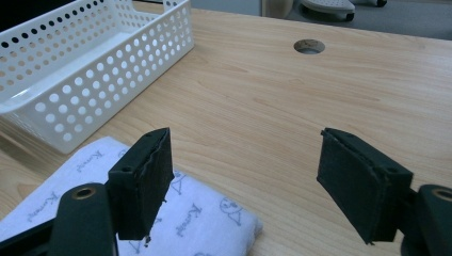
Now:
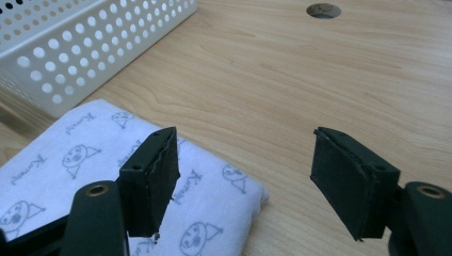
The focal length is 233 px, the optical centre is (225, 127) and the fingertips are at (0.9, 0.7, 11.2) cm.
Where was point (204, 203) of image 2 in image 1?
[203, 234]
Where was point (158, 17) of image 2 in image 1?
[158, 57]
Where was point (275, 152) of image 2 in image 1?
[268, 183]
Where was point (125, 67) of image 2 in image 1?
[128, 103]
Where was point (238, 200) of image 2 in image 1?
[234, 231]
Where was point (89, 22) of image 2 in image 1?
[97, 68]
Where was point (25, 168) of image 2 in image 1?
[40, 205]
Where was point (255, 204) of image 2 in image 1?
[249, 235]
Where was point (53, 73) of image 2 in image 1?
[65, 114]
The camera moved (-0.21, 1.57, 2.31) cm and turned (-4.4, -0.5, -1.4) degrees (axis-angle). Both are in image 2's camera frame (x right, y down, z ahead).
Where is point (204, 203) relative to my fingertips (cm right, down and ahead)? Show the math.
In image 1: (203, 234)
Lens distortion: small, but there's too little parallax to triangulate reliably
Depth ≈ 15.3 cm
Right of the camera = (x - centre x) · depth / focal length = (204 - 225) · 15.3 / 233 = -1.4 cm
Down from the camera = (y - centre y) · depth / focal length = (203 - 127) · 15.3 / 233 = 5.0 cm
Offset = (right, down, depth) - fingertips = (-1.4, 5.0, 15.3) - (0.9, 0.7, 11.2) = (-2.3, 4.3, 4.1) cm
Is that point where the fingertips would close? no
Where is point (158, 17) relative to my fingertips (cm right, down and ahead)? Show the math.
In image 1: (158, 57)
Lens distortion: small
With the camera's turn undone = (158, 57) rotated by (4.4, 0.5, 1.4) degrees = (160, 36)
Shift in y = 36 - 17 = 19 px
Pixels from centre = 36 - 127 = -91 px
Depth = (focal length · move down - pixels from centre · move ahead) / shift = (233 · 1.57 - (-91) · 2.31) / 19 = (365.81 - (-210.21)) / 19 = 576.02 / 19 = 30.3 cm
Right of the camera ≈ -8.8 cm
Down from the camera ≈ -14.5 cm
Offset = (right, down, depth) - fingertips = (-8.8, -14.5, 30.3) - (0.9, 0.7, 11.2) = (-9.7, -15.2, 19.1) cm
Is that point where the fingertips would close? no
